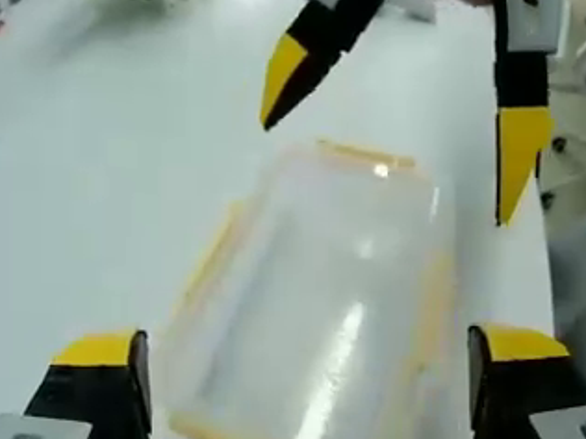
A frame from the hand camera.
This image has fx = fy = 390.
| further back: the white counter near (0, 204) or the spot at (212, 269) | white counter near (0, 204) |
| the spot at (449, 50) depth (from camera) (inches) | 17 |
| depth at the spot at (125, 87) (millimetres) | 425 |
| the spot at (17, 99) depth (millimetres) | 442 |
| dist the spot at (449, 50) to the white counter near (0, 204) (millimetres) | 545 |
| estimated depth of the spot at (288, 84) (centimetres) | 19 |
